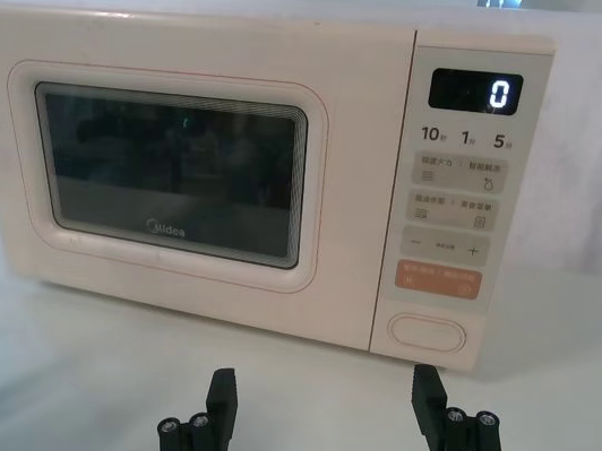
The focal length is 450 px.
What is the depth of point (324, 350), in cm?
37.5
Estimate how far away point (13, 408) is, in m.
0.29
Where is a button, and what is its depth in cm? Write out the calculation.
Pixel: (431, 334)
Edges: (388, 326), (464, 339)
Size in pixels = √((464 − 388)² + (339 − 326)²) = 77 px
Physical size ≈ 5.6 cm
Depth = focal length × physical size ÷ size in pixels = 450 × 5.6 ÷ 77 = 32.7 cm
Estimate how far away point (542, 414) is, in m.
0.33
